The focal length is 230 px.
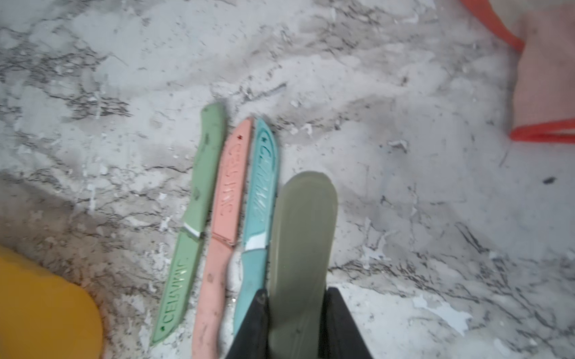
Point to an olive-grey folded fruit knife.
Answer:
(303,217)

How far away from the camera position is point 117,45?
7.81 inches

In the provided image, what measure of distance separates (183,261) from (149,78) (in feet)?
0.47

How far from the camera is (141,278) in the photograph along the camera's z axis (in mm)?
186

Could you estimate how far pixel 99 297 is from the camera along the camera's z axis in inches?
7.61

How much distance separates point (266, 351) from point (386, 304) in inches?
3.97

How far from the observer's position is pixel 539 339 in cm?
13.1

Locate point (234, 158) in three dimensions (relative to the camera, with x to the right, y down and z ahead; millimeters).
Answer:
(-39, -14, 168)

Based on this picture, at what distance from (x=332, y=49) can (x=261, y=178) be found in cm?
10.1

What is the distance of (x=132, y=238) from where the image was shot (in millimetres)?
189

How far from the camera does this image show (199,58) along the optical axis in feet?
0.60

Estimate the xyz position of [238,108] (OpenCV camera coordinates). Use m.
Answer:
(-0.038, -0.051, 0.174)

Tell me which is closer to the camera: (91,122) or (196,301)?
(196,301)

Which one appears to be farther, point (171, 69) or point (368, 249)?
point (171, 69)

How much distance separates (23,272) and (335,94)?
0.27m

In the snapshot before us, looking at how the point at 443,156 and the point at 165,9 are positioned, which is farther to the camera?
the point at 165,9

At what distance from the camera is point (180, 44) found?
186mm

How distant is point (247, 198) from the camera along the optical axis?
170 mm
